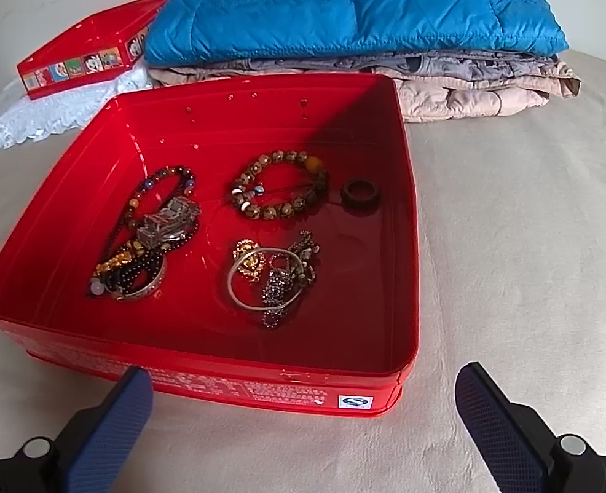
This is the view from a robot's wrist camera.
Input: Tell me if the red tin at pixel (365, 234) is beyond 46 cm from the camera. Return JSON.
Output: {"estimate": false}
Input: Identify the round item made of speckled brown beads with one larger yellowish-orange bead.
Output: A beaded bracelet
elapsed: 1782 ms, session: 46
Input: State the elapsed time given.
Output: 1782 ms
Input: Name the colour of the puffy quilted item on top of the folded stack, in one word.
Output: Blue
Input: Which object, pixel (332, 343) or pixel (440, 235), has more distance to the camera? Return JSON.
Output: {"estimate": "pixel (440, 235)"}
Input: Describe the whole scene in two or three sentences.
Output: An open red tin holding bracelets, a ring-shaped band and other jewelry sits on a pale, creased surface. Behind it are a stack of folded fabrics and another red object with small pictures along its side. The two gripper fingers show at the bottom corners of the view.
